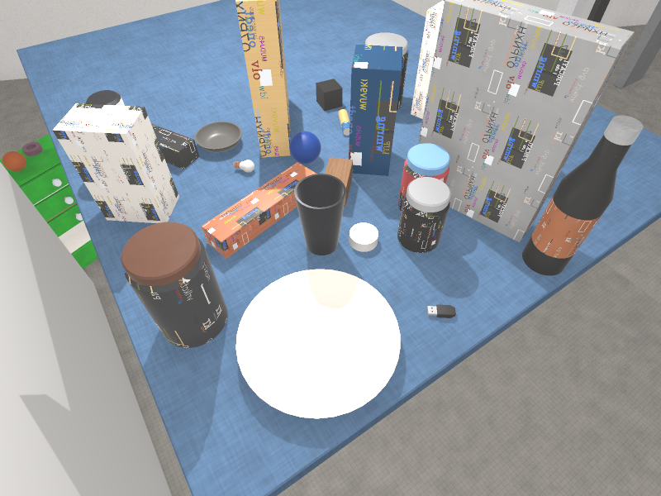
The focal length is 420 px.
Give the depth of the box near (513, 102) relative to the camera.
Answer:
515 mm
If you measured from the camera, would the USB stick near (441, 311) or the battery near (344, 121) be closer?
Answer:
the USB stick
which one is more distant point (515, 155) or the bulb near (244, 165)
Answer:
the bulb near (244, 165)
